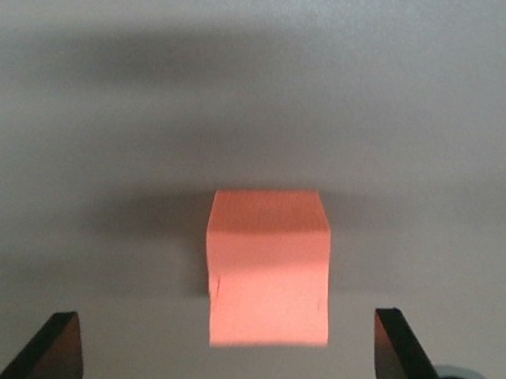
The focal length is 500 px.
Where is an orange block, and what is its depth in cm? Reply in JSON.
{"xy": [267, 237], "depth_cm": 23.4}
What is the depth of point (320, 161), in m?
0.289
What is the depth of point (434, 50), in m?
0.274
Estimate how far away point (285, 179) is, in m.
0.291
